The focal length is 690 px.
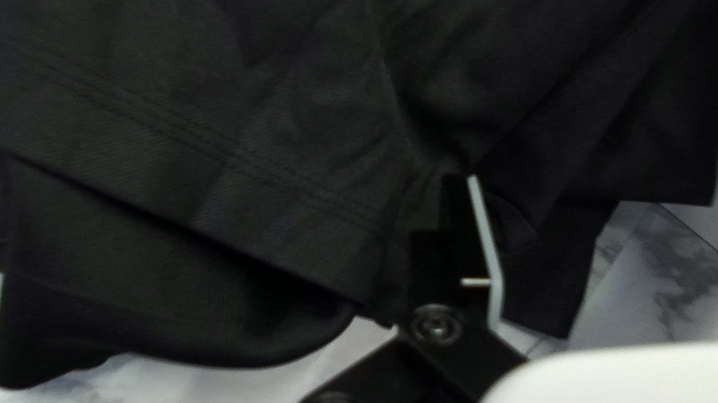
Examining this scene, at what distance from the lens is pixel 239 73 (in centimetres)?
17.6

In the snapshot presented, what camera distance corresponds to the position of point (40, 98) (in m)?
0.16

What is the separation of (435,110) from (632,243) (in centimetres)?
13.7

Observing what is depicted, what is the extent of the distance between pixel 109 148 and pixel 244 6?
48mm

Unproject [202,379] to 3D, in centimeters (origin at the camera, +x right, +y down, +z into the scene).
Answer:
(-5.8, 6.6, 25.7)

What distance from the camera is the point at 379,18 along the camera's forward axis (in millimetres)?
226

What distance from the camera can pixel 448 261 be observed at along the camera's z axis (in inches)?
4.89

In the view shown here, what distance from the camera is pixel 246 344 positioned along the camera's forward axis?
0.620ft

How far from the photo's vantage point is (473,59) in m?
0.23

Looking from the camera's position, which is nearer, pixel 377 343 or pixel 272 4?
pixel 272 4

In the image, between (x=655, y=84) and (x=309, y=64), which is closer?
(x=309, y=64)

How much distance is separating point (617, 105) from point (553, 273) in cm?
9.0

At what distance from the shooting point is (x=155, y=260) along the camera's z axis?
178 mm

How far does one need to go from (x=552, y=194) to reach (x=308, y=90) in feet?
0.35

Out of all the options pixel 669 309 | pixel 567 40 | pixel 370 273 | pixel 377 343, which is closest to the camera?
pixel 370 273

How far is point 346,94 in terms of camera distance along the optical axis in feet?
0.60

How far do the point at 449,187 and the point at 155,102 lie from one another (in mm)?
78

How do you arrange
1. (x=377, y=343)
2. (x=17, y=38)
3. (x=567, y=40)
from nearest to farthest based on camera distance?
(x=17, y=38), (x=567, y=40), (x=377, y=343)

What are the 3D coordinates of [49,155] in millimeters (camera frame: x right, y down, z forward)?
(-73, -11, 163)

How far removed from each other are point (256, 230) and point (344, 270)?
26 mm

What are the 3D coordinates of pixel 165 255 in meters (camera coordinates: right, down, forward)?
(-0.050, 0.014, 0.179)

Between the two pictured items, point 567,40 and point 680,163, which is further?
point 680,163

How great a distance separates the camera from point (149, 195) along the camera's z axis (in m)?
0.17
